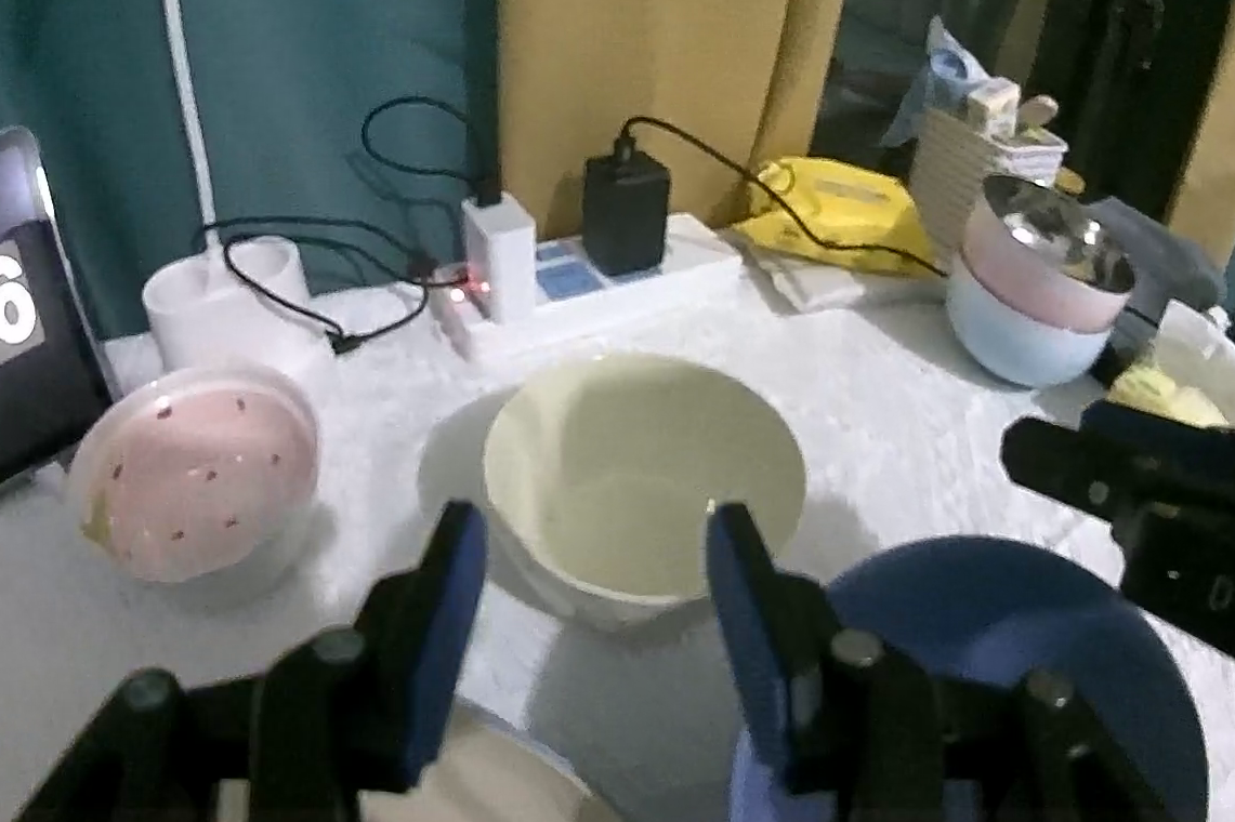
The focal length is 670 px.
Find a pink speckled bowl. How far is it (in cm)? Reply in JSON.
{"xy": [194, 480], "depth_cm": 27.4}
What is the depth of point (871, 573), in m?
0.180
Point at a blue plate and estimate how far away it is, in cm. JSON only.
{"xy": [975, 607], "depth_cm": 18.7}
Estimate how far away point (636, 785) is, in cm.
19.7
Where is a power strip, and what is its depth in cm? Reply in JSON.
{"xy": [699, 270], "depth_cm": 40.7}
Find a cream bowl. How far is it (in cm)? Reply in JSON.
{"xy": [608, 461], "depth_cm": 29.4}
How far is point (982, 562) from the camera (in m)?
0.185
